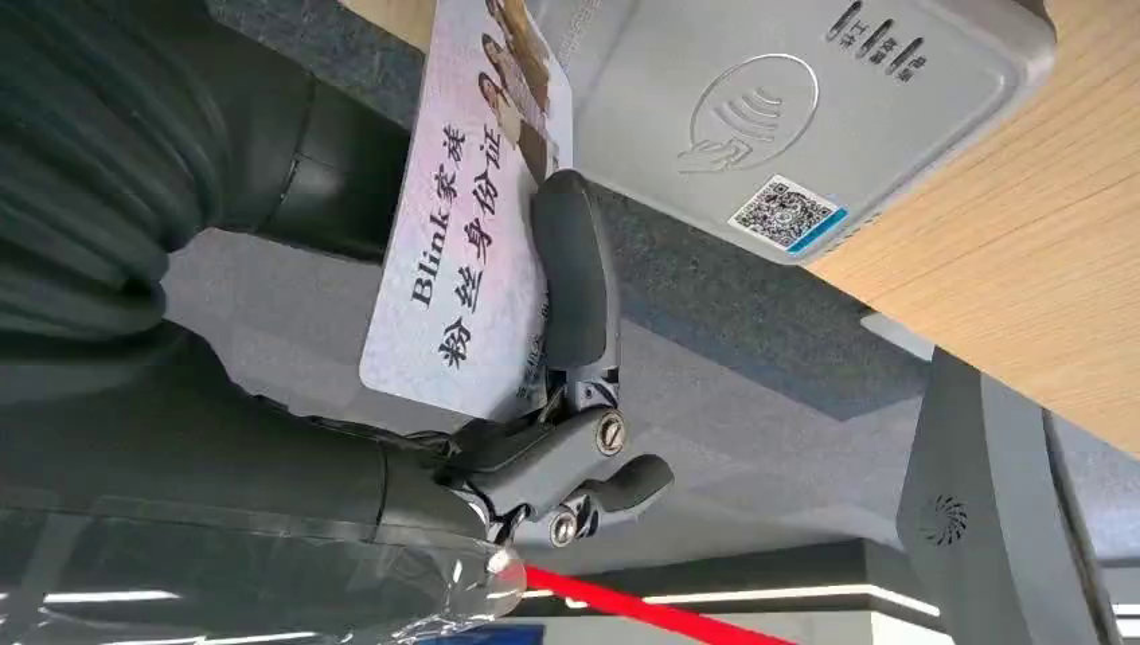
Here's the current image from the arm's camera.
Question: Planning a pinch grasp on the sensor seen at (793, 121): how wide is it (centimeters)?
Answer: 2.8

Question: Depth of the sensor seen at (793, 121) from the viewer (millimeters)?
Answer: 140

